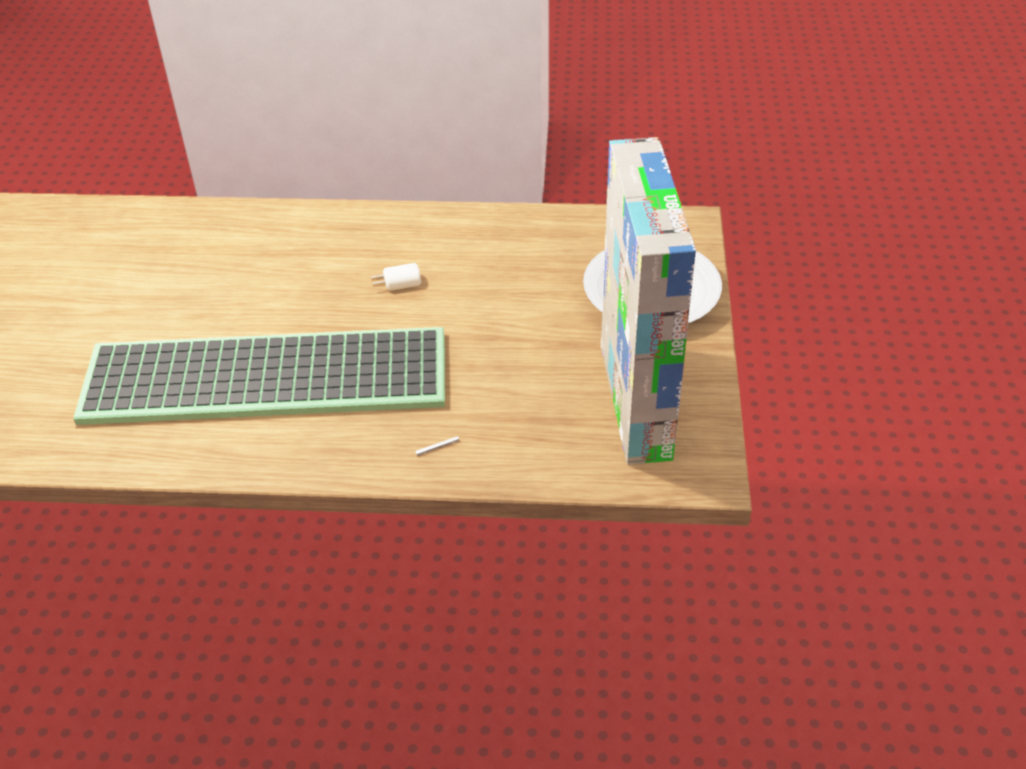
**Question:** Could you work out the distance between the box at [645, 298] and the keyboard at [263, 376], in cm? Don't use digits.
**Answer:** Fifty-one centimetres.

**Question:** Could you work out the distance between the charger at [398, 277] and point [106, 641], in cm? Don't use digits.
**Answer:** Ninety-nine centimetres.

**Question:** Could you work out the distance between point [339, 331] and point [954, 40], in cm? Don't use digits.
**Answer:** Two hundred seventy centimetres.

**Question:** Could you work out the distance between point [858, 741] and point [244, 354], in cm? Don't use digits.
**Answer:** One hundred eighteen centimetres.

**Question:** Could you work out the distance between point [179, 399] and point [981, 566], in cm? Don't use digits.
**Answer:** One hundred fifty centimetres.

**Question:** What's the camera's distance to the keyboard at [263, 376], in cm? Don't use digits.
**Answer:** One hundred forty-five centimetres.

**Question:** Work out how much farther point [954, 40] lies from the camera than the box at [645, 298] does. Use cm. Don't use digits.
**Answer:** Two hundred thirty-five centimetres.

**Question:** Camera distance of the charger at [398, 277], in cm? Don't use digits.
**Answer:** One hundred fifty-six centimetres.

